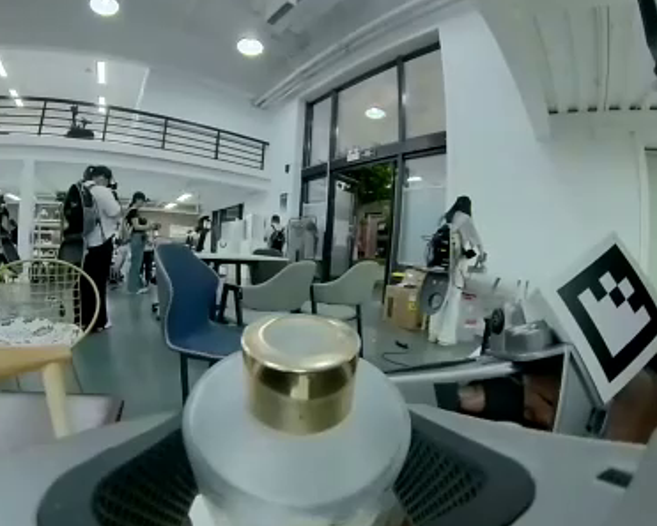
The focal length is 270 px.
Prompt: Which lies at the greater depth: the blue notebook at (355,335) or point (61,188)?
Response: not in frame

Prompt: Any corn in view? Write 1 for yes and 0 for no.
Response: 0

Prompt: Is a bottle visible? Write 1 for yes and 0 for no.
Response: 1

